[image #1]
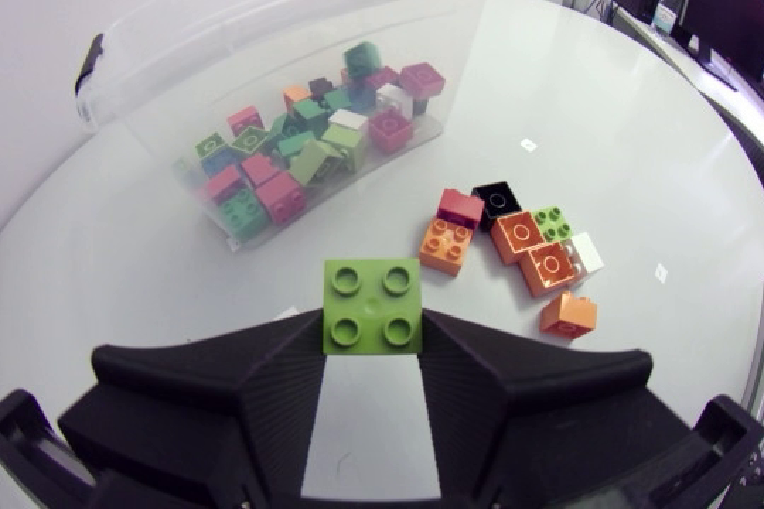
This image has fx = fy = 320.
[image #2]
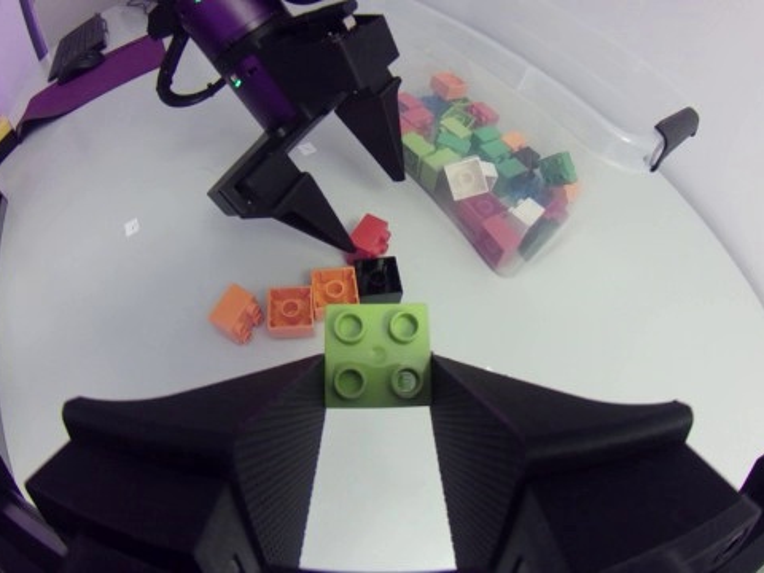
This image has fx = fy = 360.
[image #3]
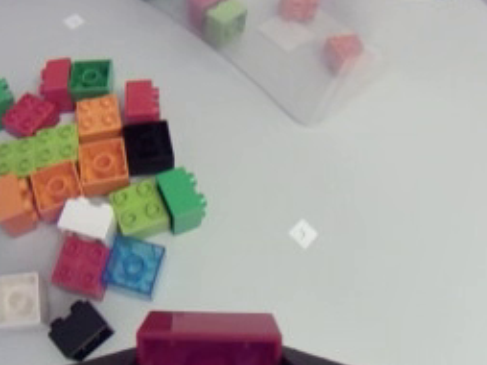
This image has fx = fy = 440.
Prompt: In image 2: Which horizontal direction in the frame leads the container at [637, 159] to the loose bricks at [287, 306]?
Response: left

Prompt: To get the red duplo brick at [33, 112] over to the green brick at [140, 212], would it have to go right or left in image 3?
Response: right

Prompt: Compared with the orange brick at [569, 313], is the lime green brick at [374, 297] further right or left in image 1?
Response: left

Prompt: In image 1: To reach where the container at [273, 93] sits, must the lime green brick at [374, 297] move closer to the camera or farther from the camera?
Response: farther

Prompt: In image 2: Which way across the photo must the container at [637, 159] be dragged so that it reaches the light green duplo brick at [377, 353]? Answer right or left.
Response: left

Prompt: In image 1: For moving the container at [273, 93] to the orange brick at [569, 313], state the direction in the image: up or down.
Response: down

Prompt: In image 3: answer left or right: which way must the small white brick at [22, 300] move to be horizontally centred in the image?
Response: right

